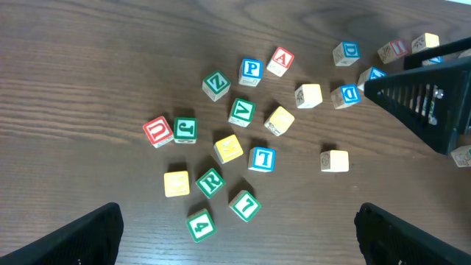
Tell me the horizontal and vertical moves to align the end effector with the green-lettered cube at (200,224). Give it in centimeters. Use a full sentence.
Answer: To point right at the green-lettered cube at (200,224), I need to shift 4.6 centimetres to the left and 16.5 centimetres down.
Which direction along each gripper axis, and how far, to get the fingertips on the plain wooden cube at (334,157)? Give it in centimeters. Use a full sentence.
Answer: Measured from the fingertips in gripper coordinates, the plain wooden cube at (334,157) lies 14.5 centimetres to the right, 11.8 centimetres down and 23.3 centimetres forward.
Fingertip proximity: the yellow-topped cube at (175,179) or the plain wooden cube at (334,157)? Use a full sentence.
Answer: Among the yellow-topped cube at (175,179) and the plain wooden cube at (334,157), the end effector's fingertips are closer to the yellow-topped cube.
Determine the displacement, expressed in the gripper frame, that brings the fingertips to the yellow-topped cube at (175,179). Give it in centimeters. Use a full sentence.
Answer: The fingertips will meet the yellow-topped cube at (175,179) after a gripper-frame move of 7.9 centimetres to the left, 11.8 centimetres down and 18.0 centimetres forward.
